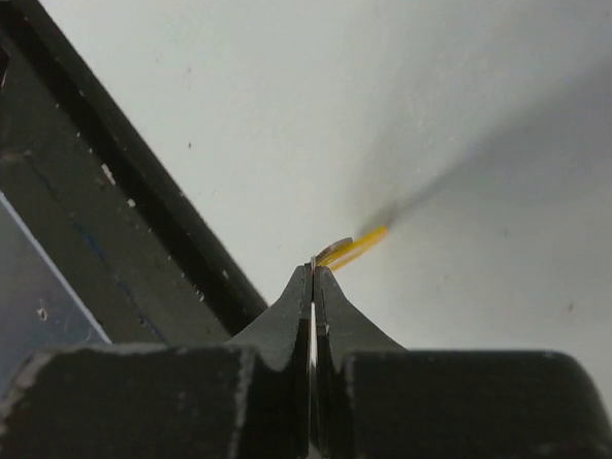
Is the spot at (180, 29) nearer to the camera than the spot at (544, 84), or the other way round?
spot at (544, 84)

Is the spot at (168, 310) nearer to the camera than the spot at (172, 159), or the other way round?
spot at (172, 159)

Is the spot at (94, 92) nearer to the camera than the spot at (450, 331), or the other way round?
spot at (450, 331)

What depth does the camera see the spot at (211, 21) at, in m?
0.197

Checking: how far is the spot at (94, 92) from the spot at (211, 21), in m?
0.112

